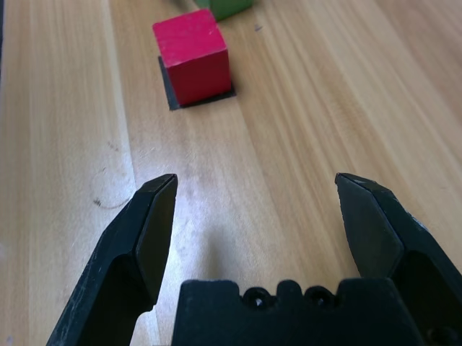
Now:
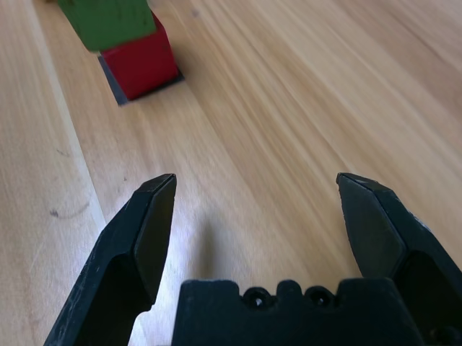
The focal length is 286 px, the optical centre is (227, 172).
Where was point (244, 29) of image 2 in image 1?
[302, 52]
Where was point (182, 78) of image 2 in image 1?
[234, 94]
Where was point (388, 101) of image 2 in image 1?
[433, 155]
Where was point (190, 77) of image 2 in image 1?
[242, 94]
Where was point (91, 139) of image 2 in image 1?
[140, 138]
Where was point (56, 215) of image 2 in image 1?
[99, 204]
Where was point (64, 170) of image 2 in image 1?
[112, 163]
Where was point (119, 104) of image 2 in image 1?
[170, 109]
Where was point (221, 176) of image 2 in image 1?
[253, 199]
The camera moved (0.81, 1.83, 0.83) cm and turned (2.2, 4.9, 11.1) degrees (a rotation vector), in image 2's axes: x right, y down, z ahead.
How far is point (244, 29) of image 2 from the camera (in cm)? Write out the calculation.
In image 1: (302, 52)
Lens distortion: small
With the camera's turn undone = (302, 52) rotated by (-2.2, -4.9, -11.1) degrees = (253, 57)
Parallax in y = 57 − 29 = 28 px
Pixels from centre = 57 − 172 = -115 px
Depth = (focal length × move down − pixels from centre × move ahead) / parallax = (286 × 1.83 − (-115) × 0.83) / 28 = (523.38 − (-95.45)) / 28 = 618.83 / 28 = 22.1 cm
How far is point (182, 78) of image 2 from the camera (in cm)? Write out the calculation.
In image 1: (234, 94)
Lens distortion: small
With the camera's turn undone = (234, 94) rotated by (-2.2, -4.9, -11.1) degrees = (196, 108)
Parallax in y = 108 − 78 = 30 px
Pixels from centre = 108 − 172 = -64 px
Depth = (focal length × move down − pixels from centre × move ahead) / parallax = (286 × 1.83 − (-64) × 0.83) / 30 = (523.38 − (-53.12)) / 30 = 576.5 / 30 = 19.2 cm
